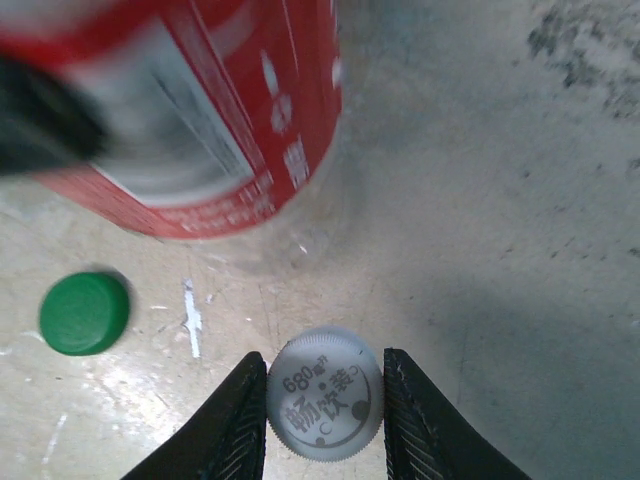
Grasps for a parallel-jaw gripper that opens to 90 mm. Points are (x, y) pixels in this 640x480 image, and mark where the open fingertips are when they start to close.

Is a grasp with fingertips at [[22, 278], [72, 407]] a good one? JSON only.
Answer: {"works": false, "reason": "slips"}

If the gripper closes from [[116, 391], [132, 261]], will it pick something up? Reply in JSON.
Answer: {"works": false, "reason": "slips"}

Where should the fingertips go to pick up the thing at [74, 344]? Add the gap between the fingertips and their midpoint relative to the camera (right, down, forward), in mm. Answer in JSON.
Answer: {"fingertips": [[77, 380], [99, 253]], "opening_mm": 62, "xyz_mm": [-114, 38, 191]}

